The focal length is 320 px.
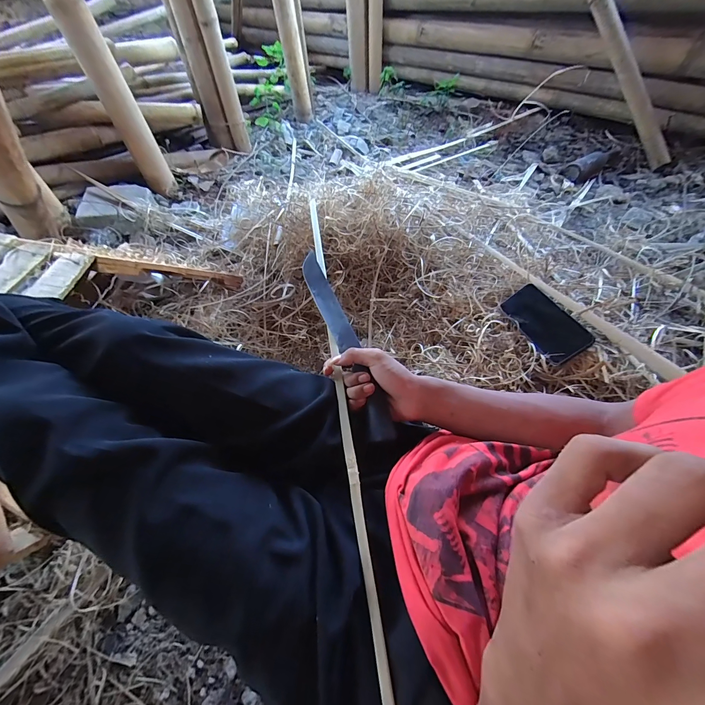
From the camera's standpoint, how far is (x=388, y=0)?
180.3 cm

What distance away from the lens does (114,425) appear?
1.025 feet

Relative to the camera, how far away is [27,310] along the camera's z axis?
0.406 metres

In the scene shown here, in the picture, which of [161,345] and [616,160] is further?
[616,160]

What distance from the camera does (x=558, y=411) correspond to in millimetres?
377

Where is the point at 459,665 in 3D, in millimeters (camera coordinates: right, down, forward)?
(80, 234, 242)

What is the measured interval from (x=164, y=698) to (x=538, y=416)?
64.7 cm

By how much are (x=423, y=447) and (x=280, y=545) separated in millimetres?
177

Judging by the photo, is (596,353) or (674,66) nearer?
(596,353)

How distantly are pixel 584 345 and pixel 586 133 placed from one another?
150.8 centimetres

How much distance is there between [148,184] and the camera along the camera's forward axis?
1.298m

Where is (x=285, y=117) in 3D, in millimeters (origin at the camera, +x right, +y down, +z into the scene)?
(-347, -1210, 1670)

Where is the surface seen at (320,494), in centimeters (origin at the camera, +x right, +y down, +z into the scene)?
(-3.4, 15.3, 34.8)

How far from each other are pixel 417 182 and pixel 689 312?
82.6 cm

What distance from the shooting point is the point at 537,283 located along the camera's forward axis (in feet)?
2.201

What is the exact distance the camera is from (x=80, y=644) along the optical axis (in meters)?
0.495

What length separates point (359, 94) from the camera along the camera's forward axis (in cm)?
195.5

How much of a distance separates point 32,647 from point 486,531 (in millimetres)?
680

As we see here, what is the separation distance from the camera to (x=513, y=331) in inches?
26.44

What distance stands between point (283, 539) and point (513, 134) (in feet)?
6.313

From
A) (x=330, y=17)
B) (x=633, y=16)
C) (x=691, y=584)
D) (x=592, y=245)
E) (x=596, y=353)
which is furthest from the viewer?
(x=330, y=17)

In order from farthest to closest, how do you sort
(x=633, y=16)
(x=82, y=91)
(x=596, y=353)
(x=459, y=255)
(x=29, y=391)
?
(x=633, y=16) → (x=82, y=91) → (x=459, y=255) → (x=596, y=353) → (x=29, y=391)
